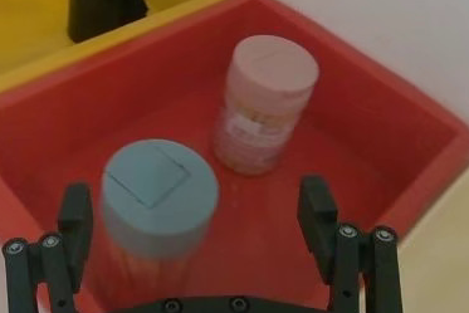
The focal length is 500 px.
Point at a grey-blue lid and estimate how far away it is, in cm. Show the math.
Location: (161, 186)
Opposite edges: (160, 140), (160, 257)
Size in pixels = 257 - 140 = 117 px
True size ~ 5.0 cm
Depth = focal length * true size / size in pixels = 500 * 5.0 / 117 = 21.4 cm
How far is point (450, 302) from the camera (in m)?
0.277
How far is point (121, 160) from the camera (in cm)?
21.3
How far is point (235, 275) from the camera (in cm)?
27.1
